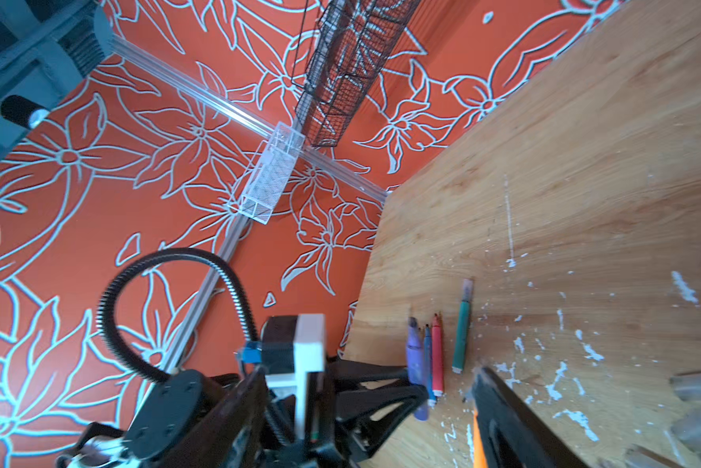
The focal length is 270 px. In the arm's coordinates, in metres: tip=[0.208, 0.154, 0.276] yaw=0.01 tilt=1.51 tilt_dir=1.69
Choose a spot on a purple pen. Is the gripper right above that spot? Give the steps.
Purple pen: at (415, 350)
Where the gripper would land: below the image
Error right in the image ≈ -0.076 m
Error up in the image ≈ 0.084 m
Image right, in the arm's axes = (cos(yaw), sin(yaw)) = (cos(0.01), sin(0.01)) = (1.000, 0.010)
Image up, in the arm's axes = (-sin(yaw), cos(yaw)) = (-0.010, 1.000)
Move = error right * image right + error up * image up = -0.076 * (1.000, 0.010) + 0.084 * (-0.010, 1.000) = (-0.077, 0.083) m
New position = tip + move = (0.208, 0.154) + (-0.077, 0.083) = (0.131, 0.237) m
Distance to move = sqrt((-0.077)^2 + 0.083^2) = 0.113 m
Lined up (within 0.02 m)? 0.113 >= 0.02, so no
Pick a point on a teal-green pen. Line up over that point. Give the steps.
Teal-green pen: at (462, 329)
Where the gripper would land: below the image
Error right in the image ≈ -0.146 m
Error up in the image ≈ 0.208 m
Image right, in the arm's axes = (cos(yaw), sin(yaw)) = (cos(0.01), sin(0.01)) = (1.000, 0.010)
Image up, in the arm's axes = (-sin(yaw), cos(yaw)) = (-0.010, 1.000)
Move = error right * image right + error up * image up = -0.146 * (1.000, 0.010) + 0.208 * (-0.010, 1.000) = (-0.148, 0.207) m
New position = tip + move = (0.208, 0.154) + (-0.148, 0.207) = (0.060, 0.361) m
Distance to move = sqrt((-0.148)^2 + 0.207^2) = 0.254 m
Lined up before moving (within 0.02 m)? 0.254 >= 0.02, so no
